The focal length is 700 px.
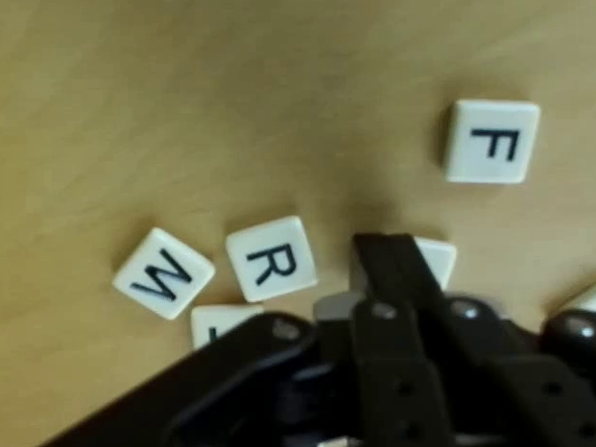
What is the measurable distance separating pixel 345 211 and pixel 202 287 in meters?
0.039

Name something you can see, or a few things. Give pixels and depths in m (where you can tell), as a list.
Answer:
- half-hidden tile (440, 259)
- partly covered tile (223, 321)
- M-or-W tile (163, 272): 0.166 m

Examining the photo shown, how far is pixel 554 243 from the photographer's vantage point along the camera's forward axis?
179 mm

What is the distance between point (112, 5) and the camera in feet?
0.459

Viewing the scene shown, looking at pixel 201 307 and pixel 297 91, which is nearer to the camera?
pixel 297 91

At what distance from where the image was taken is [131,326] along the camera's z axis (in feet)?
0.587

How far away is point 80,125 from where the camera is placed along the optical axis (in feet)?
0.498

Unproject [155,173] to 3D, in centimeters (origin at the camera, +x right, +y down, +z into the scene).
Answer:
(-3.3, -1.2, 15.9)

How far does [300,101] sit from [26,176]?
64 mm

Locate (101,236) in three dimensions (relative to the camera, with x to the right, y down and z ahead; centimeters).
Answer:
(-4.7, 0.3, 16.5)

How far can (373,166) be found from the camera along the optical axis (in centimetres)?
16.3

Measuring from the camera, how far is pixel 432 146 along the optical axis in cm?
16.2

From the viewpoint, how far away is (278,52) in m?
0.148

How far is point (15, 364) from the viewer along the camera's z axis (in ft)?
0.595

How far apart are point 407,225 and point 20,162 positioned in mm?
91

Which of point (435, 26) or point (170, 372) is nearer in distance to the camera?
point (170, 372)

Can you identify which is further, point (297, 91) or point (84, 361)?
point (84, 361)

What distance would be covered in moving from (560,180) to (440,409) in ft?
0.305
